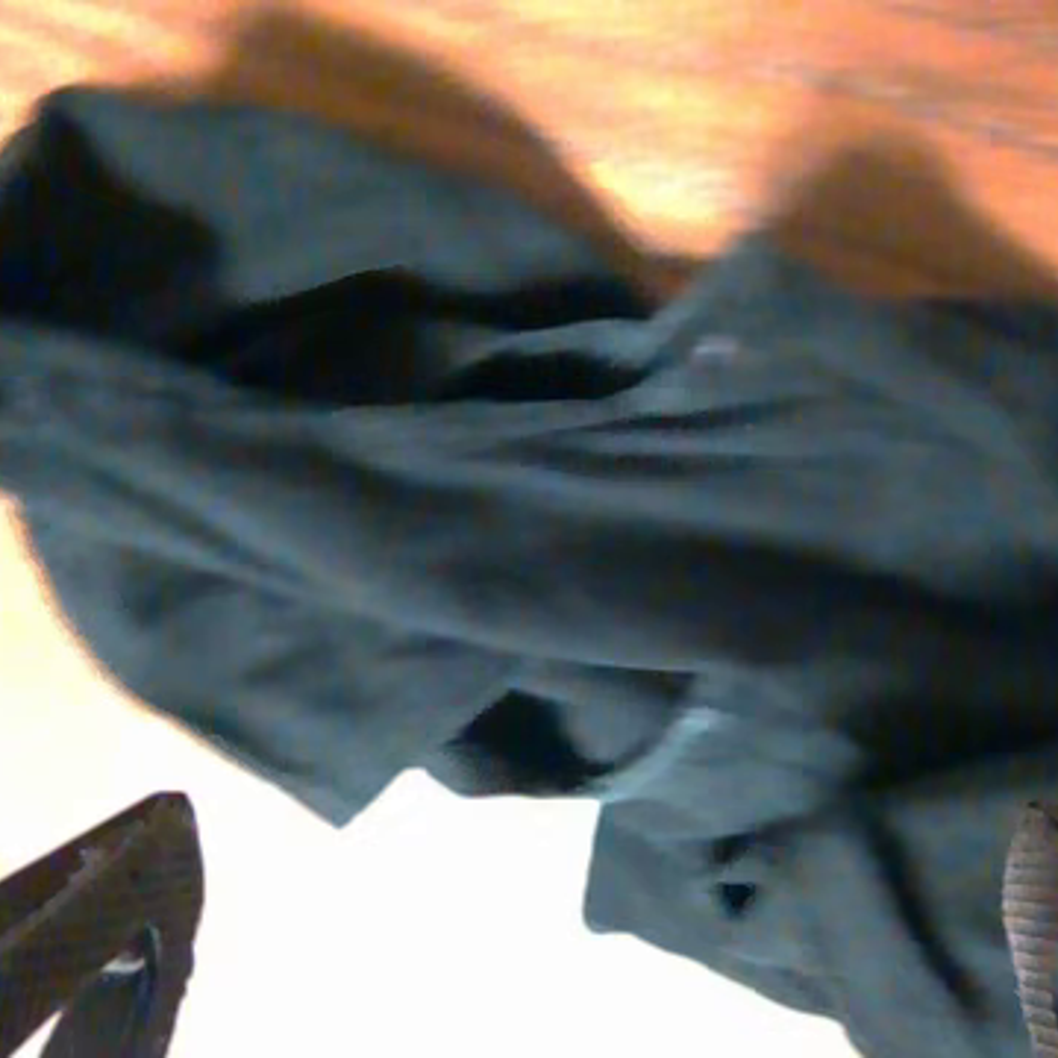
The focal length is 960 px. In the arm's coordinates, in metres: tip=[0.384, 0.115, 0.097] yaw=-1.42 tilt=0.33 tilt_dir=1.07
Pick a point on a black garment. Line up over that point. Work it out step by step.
Black garment: pixel (780, 559)
Where the gripper would land: (710, 649)
Gap right in the image ≈ 0.010 m
Gap up in the image ≈ 0.013 m
Image right, in the arm's axes = (cos(yaw), sin(yaw)) = (cos(-1.42), sin(-1.42)) = (0.150, -0.989)
Image up, in the arm's axes = (-sin(yaw), cos(yaw)) = (0.989, 0.150)
Move = gap right · image right + gap up · image up = 0.010 · (0.150, -0.989) + 0.013 · (0.989, 0.150) = (0.014, -0.008) m
New position = tip + move = (0.384, 0.115) + (0.014, -0.008) = (0.398, 0.107) m
Distance to move = √(0.014² + (-0.008)²) = 0.016 m
Lined up before the move (within 0.02 m)? 0.016 < 0.02, so yes
